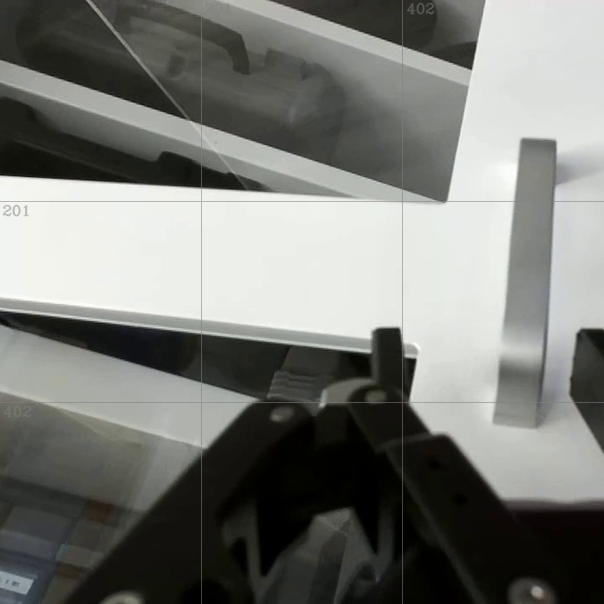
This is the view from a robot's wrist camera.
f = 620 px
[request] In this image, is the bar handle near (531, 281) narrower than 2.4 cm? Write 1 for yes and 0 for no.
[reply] 1
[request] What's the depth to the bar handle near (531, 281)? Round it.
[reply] 18 cm
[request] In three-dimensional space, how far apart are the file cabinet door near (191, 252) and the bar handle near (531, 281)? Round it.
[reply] 12 cm
